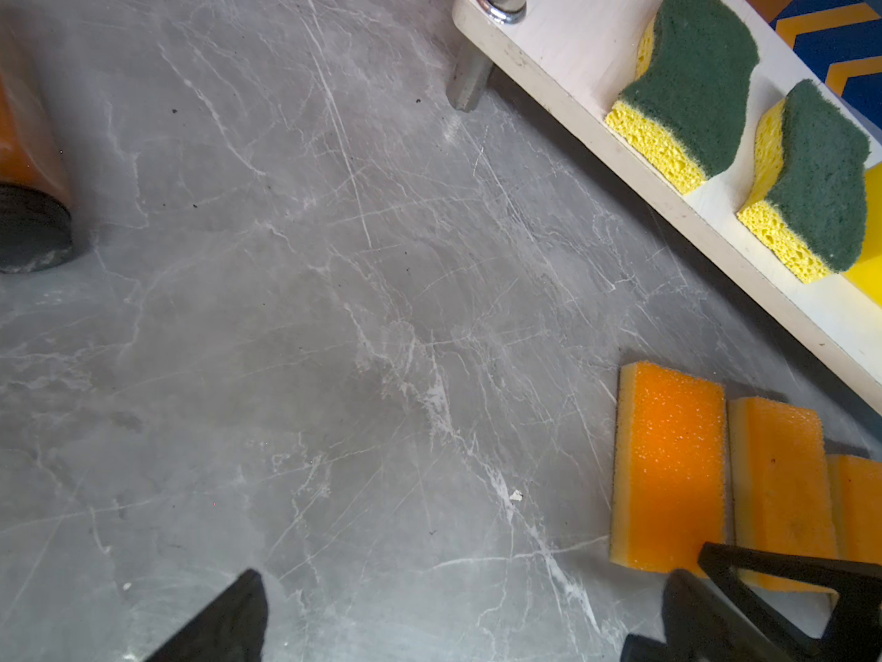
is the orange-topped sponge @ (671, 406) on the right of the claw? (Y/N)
Y
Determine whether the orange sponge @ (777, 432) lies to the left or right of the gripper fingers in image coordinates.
right
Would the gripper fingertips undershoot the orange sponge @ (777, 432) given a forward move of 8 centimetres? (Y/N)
Y
